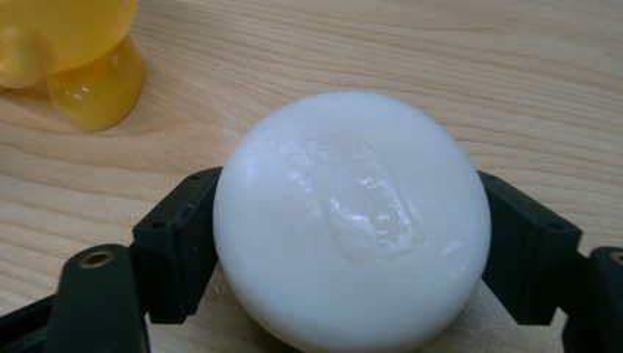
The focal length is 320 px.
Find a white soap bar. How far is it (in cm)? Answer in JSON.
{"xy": [353, 224], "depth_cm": 6.0}
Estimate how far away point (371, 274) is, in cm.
5.6
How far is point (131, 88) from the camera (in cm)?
12.7
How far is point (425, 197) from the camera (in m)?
0.062
